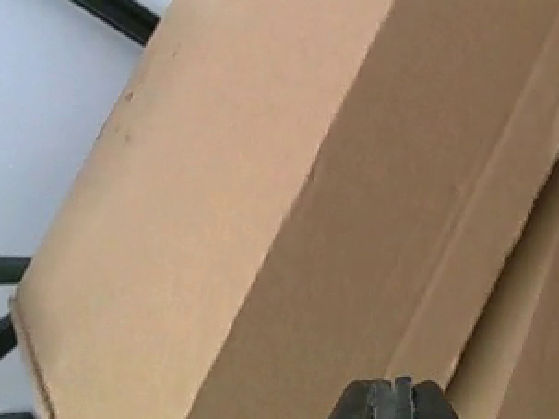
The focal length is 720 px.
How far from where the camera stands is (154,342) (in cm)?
18.6

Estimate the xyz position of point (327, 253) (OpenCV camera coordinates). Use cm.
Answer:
(1.1, 1.0, 16.3)

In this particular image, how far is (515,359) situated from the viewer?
183 millimetres

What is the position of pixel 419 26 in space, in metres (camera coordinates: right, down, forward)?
(0.032, -0.042, 0.161)

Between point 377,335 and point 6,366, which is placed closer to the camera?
point 377,335

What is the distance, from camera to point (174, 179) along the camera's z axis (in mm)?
224

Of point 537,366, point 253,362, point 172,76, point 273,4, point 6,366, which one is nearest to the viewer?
point 253,362

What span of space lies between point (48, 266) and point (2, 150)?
1.513ft

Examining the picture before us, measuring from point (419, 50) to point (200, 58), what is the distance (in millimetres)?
114

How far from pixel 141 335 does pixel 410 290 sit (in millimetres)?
72

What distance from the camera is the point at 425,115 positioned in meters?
0.164

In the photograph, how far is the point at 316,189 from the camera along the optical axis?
16.0 centimetres

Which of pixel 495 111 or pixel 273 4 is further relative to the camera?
pixel 273 4

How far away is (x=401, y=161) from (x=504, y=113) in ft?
0.100

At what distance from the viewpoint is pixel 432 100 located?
0.164m

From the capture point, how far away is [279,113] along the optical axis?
18.2 centimetres

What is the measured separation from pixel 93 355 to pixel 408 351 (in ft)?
0.308

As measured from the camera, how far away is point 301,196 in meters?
0.160

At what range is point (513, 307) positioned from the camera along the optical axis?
190 mm

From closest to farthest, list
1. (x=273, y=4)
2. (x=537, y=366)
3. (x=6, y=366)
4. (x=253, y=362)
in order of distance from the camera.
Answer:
(x=253, y=362) < (x=537, y=366) < (x=273, y=4) < (x=6, y=366)

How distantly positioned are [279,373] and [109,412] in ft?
0.173

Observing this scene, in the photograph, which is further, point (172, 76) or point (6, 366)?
point (6, 366)

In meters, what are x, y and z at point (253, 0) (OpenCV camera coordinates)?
(-0.008, -0.069, 0.237)
